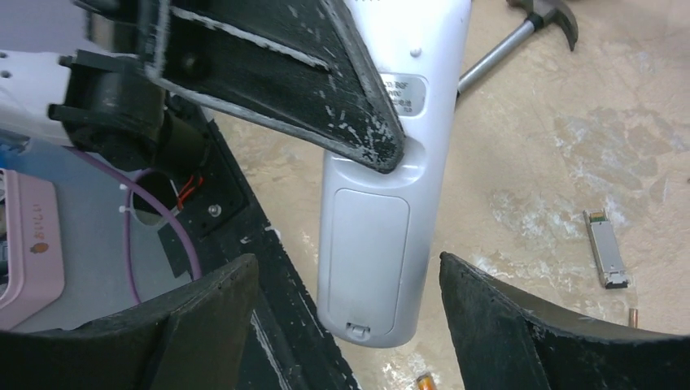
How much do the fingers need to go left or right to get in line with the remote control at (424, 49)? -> Probably 2.3 centimetres right.
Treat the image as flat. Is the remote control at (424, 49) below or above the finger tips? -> The remote control at (424, 49) appears above the finger tips in the image.
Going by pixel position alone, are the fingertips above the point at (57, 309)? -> Yes.
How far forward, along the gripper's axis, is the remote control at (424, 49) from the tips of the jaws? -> The remote control at (424, 49): 2.0 centimetres.
